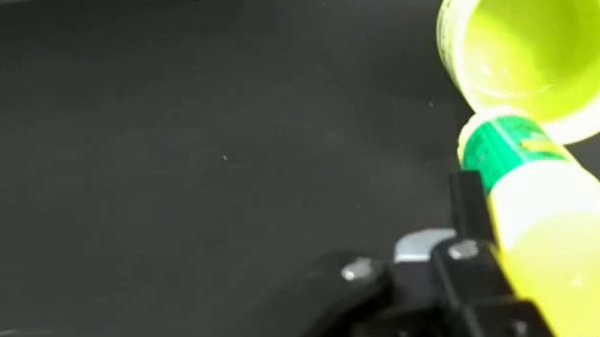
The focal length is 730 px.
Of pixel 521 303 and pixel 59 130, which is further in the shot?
pixel 59 130

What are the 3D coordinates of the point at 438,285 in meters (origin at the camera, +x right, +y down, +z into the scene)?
(0.023, 0.019, 0.119)

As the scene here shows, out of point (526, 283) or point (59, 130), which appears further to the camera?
point (59, 130)

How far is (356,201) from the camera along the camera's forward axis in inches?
16.83

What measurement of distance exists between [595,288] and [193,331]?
0.352 m

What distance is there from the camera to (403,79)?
406 millimetres

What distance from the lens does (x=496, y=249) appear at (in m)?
0.129

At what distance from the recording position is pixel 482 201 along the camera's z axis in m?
0.146

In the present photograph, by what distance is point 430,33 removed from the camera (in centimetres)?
39.7

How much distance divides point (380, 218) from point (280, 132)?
0.254 feet

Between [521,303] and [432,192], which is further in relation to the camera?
[432,192]

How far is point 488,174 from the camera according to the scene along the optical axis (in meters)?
0.170

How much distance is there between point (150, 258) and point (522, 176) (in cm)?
32.7

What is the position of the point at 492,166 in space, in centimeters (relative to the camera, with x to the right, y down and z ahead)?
(4.7, 0.0, 17.3)

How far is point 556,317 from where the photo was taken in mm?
138

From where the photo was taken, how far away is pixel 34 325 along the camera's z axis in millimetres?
466

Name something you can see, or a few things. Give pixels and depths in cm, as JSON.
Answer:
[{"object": "glue stick", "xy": [576, 255], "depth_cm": 13.5}, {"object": "cup", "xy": [580, 17], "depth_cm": 36.7}]

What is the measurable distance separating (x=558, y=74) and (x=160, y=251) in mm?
251
